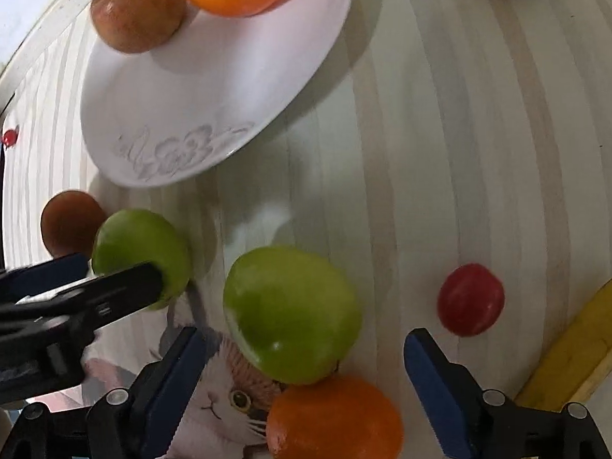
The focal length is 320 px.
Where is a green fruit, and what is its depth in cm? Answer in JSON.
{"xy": [292, 311], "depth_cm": 11.4}
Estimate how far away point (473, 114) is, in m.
0.12
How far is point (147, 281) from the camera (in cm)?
12.9
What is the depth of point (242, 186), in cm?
16.9
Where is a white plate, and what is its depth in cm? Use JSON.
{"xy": [162, 114], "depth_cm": 18.1}
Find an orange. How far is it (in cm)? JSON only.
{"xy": [335, 432], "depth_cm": 11.8}
